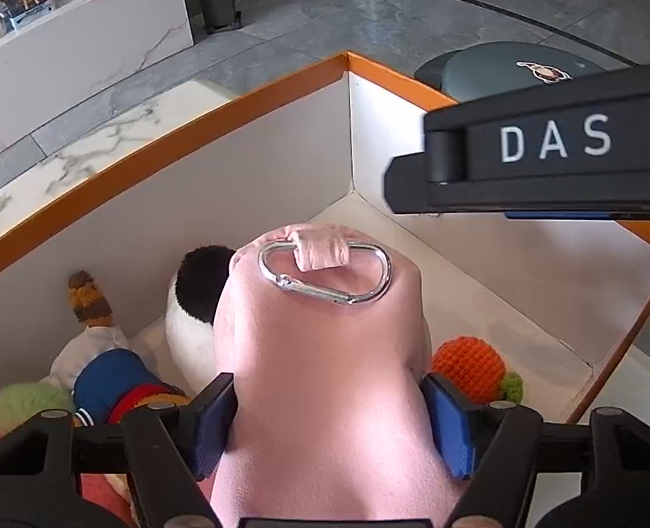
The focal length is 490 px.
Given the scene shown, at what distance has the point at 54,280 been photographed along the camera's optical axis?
0.697 ft

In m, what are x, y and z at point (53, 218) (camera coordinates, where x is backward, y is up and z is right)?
(-0.198, 0.021, -0.123)

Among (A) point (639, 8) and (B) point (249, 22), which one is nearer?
(B) point (249, 22)

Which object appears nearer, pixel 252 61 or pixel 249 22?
pixel 252 61

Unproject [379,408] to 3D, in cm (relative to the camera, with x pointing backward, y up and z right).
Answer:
(-12.4, -3.8, 1.4)

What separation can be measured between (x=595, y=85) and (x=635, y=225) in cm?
14.5

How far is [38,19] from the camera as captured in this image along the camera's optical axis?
1.10 meters

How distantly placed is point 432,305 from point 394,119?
10.9cm

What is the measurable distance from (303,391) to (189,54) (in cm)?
155.6

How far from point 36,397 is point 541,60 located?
0.56 meters

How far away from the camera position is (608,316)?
21.4 centimetres

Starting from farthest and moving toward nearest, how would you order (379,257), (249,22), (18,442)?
1. (249,22)
2. (379,257)
3. (18,442)

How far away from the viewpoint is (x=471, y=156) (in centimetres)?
9.0

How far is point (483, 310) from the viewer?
27.6 centimetres

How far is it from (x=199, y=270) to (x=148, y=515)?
0.13 m

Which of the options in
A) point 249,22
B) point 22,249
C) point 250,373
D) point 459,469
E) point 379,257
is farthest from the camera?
point 249,22

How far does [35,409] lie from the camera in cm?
17.4

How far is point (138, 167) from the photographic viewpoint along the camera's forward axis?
217 millimetres

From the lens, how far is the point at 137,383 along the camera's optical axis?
20.3cm

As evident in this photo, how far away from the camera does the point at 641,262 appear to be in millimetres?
182

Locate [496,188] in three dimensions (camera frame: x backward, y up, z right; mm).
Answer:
(-86, 14, 31)

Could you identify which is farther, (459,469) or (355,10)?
(355,10)

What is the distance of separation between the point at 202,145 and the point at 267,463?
0.17 m
